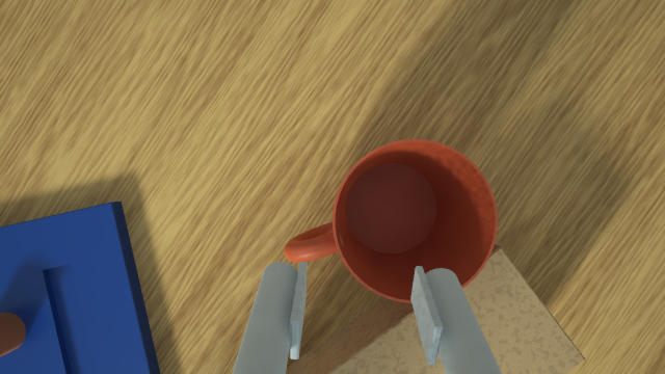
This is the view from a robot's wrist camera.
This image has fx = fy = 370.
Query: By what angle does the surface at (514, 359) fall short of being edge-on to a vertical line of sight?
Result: About 90°.
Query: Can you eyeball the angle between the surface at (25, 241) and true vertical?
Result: About 90°.
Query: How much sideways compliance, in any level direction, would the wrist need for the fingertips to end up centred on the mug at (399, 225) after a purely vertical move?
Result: About 2.9 centimeters.
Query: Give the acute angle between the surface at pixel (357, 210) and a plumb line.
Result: About 90°.
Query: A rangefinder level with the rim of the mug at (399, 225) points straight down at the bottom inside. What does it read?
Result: About 7.6 centimeters.
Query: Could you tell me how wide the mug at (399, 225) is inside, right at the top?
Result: About 6.8 centimeters.
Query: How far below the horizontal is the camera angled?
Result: About 88°.
